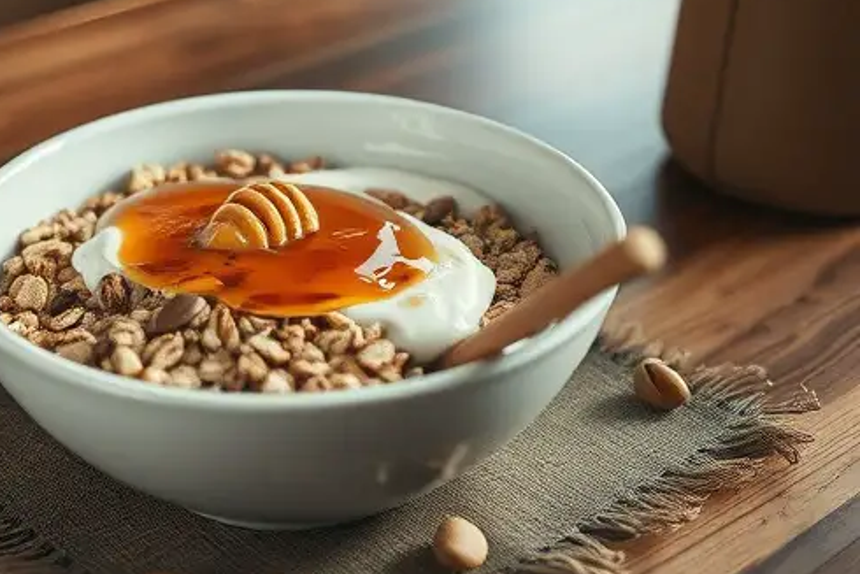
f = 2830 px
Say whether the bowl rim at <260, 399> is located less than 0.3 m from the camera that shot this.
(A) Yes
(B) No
B
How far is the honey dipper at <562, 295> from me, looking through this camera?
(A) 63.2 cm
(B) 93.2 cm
A
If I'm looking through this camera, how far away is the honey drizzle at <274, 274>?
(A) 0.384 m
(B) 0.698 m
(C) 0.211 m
B
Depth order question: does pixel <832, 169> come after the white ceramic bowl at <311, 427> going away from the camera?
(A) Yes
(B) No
A
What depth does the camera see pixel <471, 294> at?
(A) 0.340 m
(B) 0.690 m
B
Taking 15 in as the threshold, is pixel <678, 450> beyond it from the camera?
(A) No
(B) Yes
B
